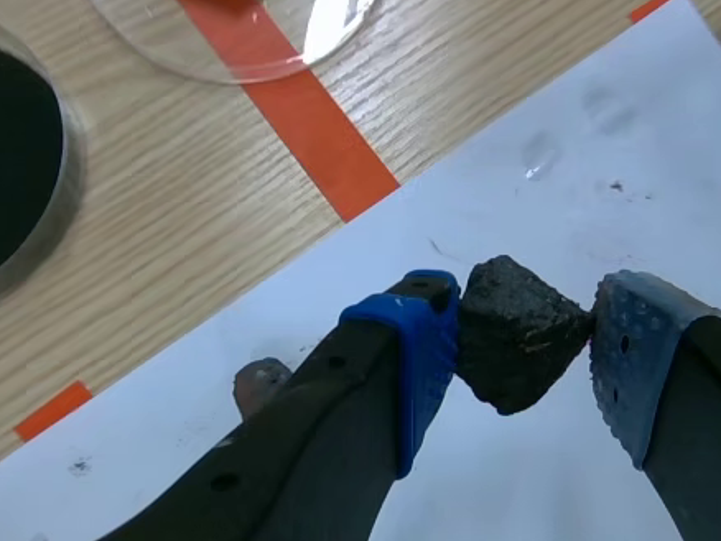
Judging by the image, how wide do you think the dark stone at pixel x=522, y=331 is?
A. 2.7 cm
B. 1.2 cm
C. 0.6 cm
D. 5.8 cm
A
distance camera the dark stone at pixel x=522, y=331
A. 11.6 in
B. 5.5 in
B
